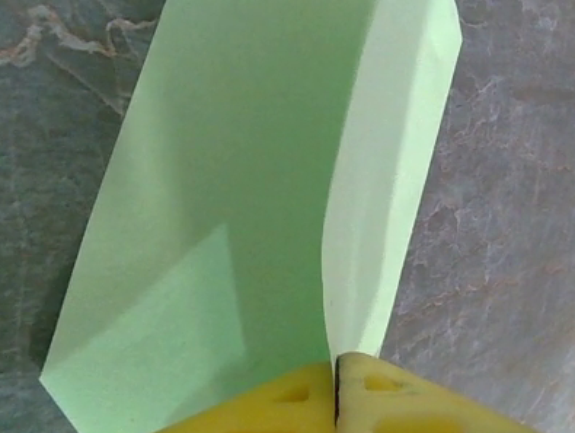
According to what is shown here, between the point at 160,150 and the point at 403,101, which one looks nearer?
the point at 160,150

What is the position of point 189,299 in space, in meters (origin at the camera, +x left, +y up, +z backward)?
(0.020, -0.017, -0.122)

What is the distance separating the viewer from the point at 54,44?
9.0 cm

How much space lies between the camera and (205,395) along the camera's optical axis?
132 millimetres

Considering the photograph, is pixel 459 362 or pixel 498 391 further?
pixel 498 391

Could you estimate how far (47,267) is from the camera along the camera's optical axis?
3.98 inches

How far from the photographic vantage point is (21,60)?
0.287 feet

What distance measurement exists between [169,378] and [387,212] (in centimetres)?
7.4

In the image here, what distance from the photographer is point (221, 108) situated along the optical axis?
113 mm

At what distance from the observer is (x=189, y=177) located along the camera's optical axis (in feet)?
0.37

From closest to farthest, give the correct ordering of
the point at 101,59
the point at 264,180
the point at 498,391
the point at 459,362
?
1. the point at 101,59
2. the point at 264,180
3. the point at 459,362
4. the point at 498,391

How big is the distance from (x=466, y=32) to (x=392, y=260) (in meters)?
0.07

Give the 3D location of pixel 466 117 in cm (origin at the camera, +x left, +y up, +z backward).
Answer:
(-6.0, 3.3, -18.5)

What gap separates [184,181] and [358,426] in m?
0.06

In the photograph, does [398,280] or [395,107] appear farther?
[398,280]

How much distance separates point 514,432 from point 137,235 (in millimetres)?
73

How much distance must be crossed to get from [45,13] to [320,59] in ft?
0.19

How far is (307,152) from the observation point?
131 millimetres

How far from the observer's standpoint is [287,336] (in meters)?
0.14

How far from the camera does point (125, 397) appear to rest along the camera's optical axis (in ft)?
0.39

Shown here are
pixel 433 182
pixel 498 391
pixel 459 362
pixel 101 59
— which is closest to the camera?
pixel 101 59

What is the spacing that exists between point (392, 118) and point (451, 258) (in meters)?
0.08

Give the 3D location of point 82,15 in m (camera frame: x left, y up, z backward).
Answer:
(0.032, 0.032, -0.091)
